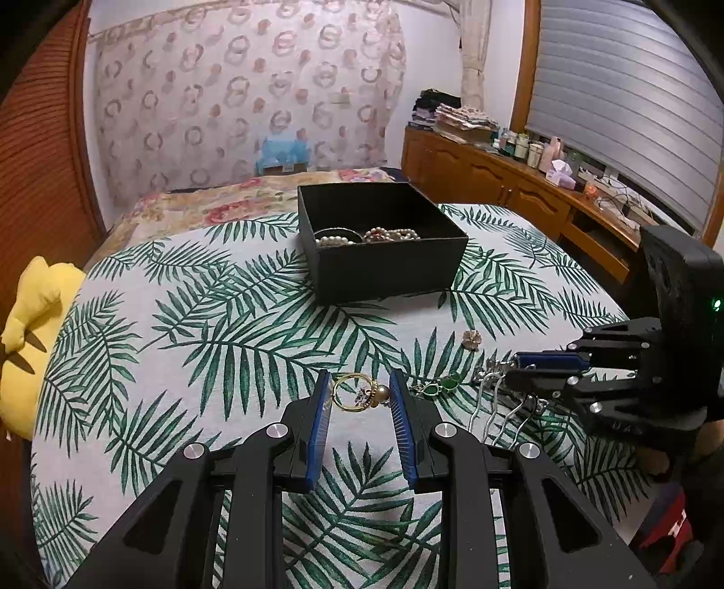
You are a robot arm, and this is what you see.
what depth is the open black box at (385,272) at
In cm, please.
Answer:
21.7
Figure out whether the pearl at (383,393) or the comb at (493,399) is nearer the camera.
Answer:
pearl
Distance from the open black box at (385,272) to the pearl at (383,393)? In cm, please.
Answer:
11.2
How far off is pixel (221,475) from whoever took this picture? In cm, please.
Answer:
6.2
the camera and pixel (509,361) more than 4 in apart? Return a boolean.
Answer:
true
